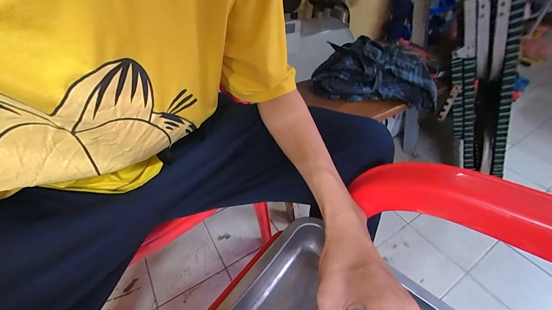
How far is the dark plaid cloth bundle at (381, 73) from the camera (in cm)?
66.8
